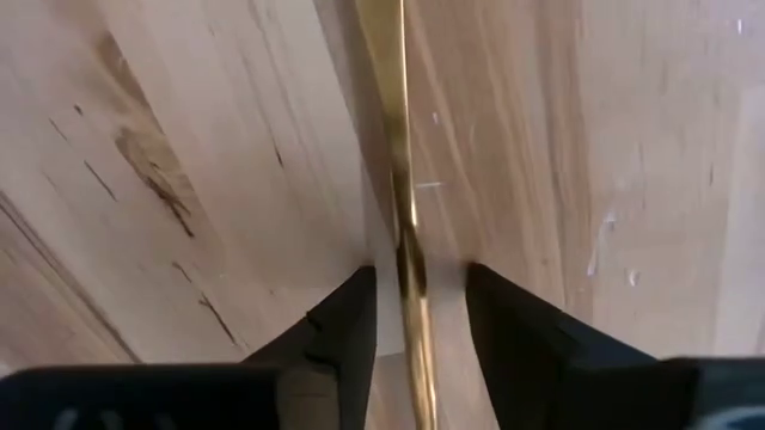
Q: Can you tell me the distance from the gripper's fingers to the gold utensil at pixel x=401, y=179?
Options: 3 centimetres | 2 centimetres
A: 3 centimetres
